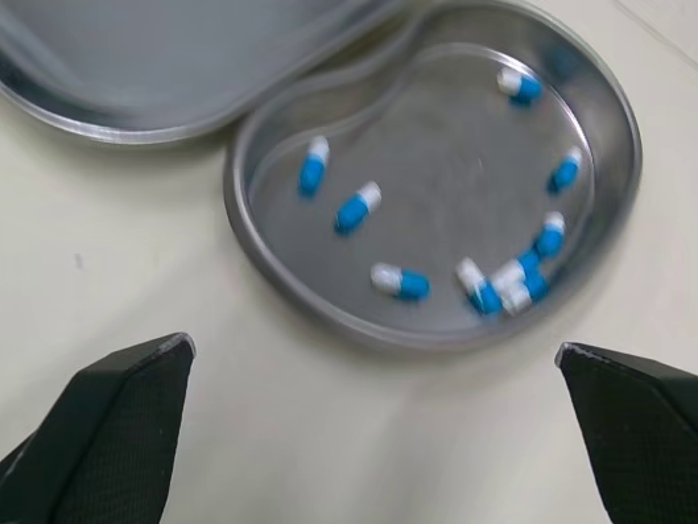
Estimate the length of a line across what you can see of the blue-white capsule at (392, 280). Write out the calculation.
True size ~ 2.0 cm
Edges: (371, 275), (428, 290)
Size in pixels = sqrt((428 - 371)**2 + (290 - 275)**2) = 59 px
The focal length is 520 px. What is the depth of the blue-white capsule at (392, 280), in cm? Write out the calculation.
Distance = focal length * true size / size in pixels = 520 * 2.0 / 59 = 17.6 cm
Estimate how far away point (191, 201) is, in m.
0.17
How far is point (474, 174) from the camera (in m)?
0.20
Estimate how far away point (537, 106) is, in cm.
22.3
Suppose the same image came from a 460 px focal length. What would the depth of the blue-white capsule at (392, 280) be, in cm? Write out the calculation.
Distance = focal length * true size / size in pixels = 460 * 2.0 / 59 = 15.6 cm
